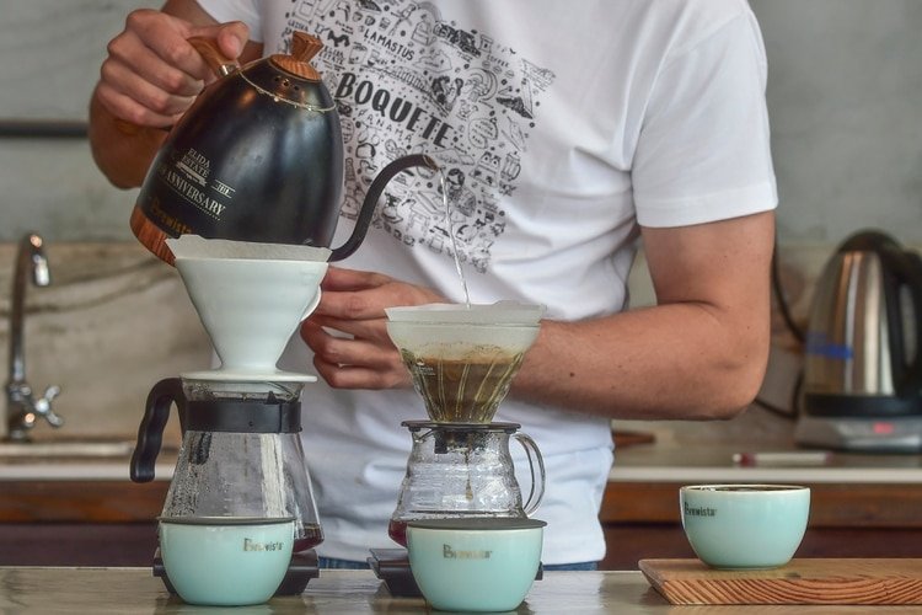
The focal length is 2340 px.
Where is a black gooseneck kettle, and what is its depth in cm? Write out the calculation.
Position in the image: (256, 160)
Edges: (135, 204), (423, 155)
Size in pixels = √((423 − 135)² + (204 − 155)²) = 292 px
True size ≈ 26.0 cm
Distance from the camera = focal length × true size ÷ size in pixels = 2340 × 26.0 ÷ 292 = 208.4 cm
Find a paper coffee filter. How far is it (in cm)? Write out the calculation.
Position in the image: (242, 250)
Edges: (166, 244), (330, 253)
Size in pixels = √((330 − 166)² + (253 − 244)²) = 164 px
True size ≈ 13.6 cm
Distance from the camera = focal length × true size ÷ size in pixels = 2340 × 13.6 ÷ 164 = 194.0 cm
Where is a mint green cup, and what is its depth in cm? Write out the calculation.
Position in the image: (225, 557)
Edges: (162, 557), (290, 557)
Size in pixels = 290 − 162 = 128 px
True size ≈ 10.2 cm
Distance from the camera = focal length × true size ÷ size in pixels = 2340 × 10.2 ÷ 128 = 186.5 cm
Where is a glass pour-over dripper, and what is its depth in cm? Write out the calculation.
Position in the image: (464, 354)
Edges: (406, 364), (534, 341)
Size in pixels = √((534 − 406)² + (364 − 341)²) = 130 px
True size ≈ 10.8 cm
Distance from the camera = focal length × true size ÷ size in pixels = 2340 × 10.8 ÷ 130 = 194.4 cm
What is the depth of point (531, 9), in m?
2.412
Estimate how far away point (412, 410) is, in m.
2.369
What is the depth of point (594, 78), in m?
2.403
